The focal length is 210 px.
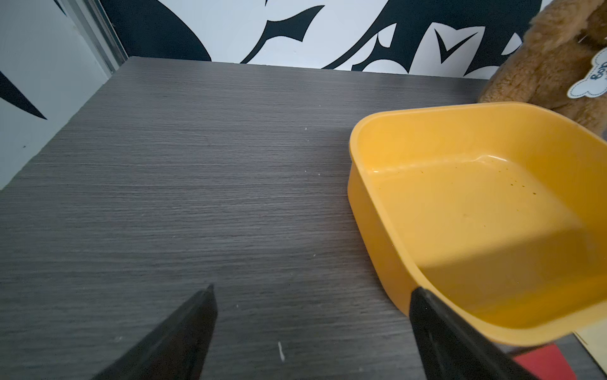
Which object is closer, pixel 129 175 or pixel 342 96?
pixel 129 175

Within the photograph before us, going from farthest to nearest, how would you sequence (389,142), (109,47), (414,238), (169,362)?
(109,47)
(389,142)
(414,238)
(169,362)

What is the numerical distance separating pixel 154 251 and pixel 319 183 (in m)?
0.152

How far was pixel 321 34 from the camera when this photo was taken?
0.383 meters

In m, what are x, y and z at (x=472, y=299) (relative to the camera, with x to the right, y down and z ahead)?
(0.126, 0.083, 0.162)

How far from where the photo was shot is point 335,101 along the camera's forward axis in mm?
332

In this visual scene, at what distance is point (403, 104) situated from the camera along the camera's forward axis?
348 millimetres

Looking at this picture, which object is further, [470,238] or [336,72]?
[336,72]

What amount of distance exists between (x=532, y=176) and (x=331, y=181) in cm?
23.1

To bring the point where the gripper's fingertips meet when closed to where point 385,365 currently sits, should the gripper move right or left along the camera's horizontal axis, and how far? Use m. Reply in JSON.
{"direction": "right", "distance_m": 0.049}

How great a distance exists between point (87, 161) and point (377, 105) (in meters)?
0.372

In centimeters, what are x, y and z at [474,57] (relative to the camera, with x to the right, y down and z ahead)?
(33.2, -23.7, 42.4)

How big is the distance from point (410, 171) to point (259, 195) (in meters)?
0.168

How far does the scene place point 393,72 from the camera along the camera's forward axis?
1.433 ft

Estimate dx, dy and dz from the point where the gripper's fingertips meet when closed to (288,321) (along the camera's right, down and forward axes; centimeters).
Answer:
(-1.4, 3.7, 4.9)

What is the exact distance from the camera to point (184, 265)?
0.161 meters

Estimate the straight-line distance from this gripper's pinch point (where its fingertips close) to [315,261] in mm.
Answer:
76

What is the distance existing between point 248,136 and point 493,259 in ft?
0.893

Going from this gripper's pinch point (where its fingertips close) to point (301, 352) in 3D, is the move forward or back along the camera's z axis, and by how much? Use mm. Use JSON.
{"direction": "forward", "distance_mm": 39}

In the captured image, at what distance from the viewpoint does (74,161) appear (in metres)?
0.215

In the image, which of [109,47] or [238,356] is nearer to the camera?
[238,356]

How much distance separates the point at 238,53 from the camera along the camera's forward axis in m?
0.397

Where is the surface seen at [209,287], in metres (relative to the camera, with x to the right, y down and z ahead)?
(-0.071, 0.070, 0.153)

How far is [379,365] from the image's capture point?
0.441 ft

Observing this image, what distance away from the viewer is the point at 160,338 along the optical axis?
6.7 cm

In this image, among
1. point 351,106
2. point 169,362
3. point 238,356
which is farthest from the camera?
point 351,106

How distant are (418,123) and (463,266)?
126 mm
